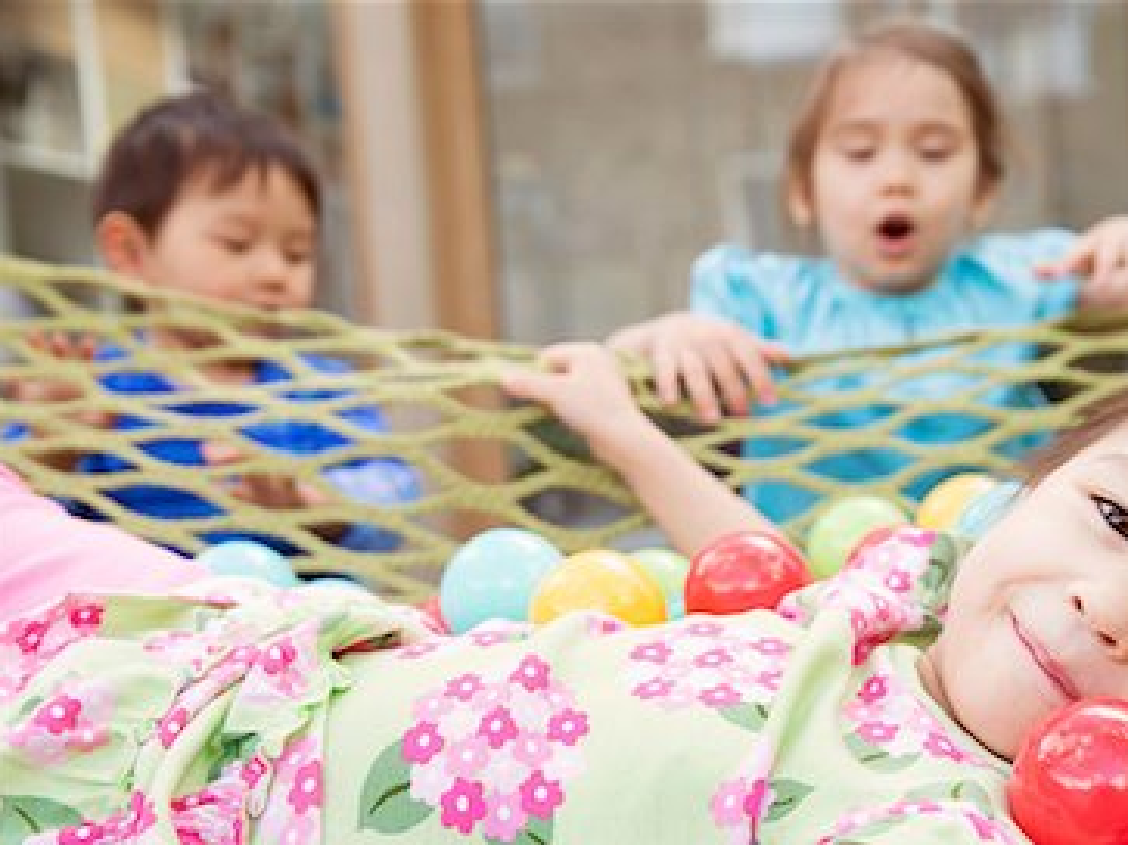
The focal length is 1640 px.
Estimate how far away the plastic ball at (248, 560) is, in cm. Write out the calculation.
Edge pixels: (195, 558), (299, 577)
Physical span ~ 6.5 cm
Span in the image = sqrt((299 - 195)**2 + (577 - 558)**2) = 106 px
Depth = focal length * physical span / span in the image = 1640 * 6.5 / 106 = 100.6 cm
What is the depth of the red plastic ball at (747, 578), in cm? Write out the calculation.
Edge pixels: (682, 596), (812, 578)
Physical span ~ 7.2 cm
Span in the image = sqrt((812 - 682)**2 + (596 - 578)**2) = 131 px
Depth = focal length * physical span / span in the image = 1640 * 7.2 / 131 = 90.1 cm
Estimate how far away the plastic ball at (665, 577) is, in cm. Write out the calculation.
Edge pixels: (644, 548), (683, 615)
Physical span ~ 4.9 cm
Span in the image = sqrt((683 - 644)**2 + (615 - 548)**2) = 78 px
Depth = focal length * physical span / span in the image = 1640 * 4.9 / 78 = 103.0 cm
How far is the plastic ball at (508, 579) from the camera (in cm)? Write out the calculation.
Edge pixels: (448, 560), (562, 560)
Physical span ~ 6.8 cm
Span in the image = 562 - 448 = 114 px
Depth = focal length * physical span / span in the image = 1640 * 6.8 / 114 = 97.8 cm
